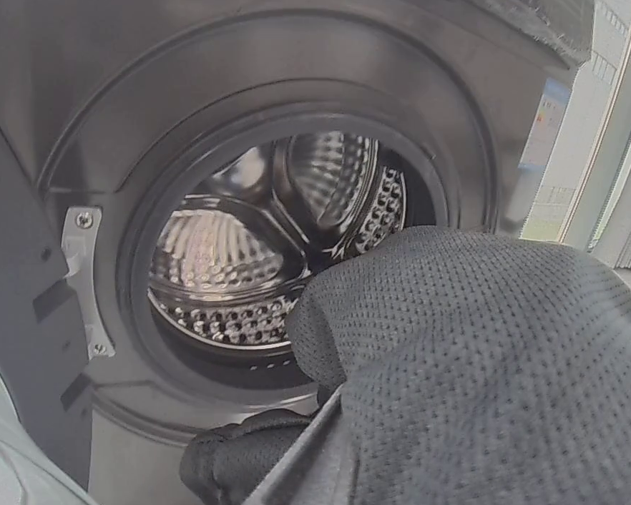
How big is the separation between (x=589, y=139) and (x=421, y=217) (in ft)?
5.770

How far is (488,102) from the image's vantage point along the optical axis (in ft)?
1.012

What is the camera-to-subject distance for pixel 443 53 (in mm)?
264

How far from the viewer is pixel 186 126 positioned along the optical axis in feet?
0.774

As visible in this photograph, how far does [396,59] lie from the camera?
0.855ft

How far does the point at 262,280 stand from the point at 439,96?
18.80 inches

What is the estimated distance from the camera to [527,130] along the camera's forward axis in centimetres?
35.0

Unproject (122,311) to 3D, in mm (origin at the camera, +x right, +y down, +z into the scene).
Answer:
(-150, 49, 285)

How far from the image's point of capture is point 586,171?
1.600 metres

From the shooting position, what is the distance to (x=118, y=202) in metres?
0.245

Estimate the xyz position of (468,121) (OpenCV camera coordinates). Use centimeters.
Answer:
(14.4, -12.4, 31.9)

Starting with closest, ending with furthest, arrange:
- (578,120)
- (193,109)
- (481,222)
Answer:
(193,109) → (481,222) → (578,120)

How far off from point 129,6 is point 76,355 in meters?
0.217

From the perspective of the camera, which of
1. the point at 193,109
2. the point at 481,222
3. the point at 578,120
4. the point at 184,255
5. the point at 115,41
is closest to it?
the point at 115,41

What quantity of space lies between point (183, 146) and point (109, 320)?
0.492 ft

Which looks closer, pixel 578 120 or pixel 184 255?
pixel 184 255

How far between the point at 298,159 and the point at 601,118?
178.8 cm

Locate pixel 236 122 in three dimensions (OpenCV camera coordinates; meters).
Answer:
(-0.056, -0.086, 0.244)

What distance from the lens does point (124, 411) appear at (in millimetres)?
336

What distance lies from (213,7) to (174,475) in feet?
1.504

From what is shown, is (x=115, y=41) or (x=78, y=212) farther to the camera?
(x=78, y=212)

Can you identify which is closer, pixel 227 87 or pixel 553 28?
pixel 227 87

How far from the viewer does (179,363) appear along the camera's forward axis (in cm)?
34.0
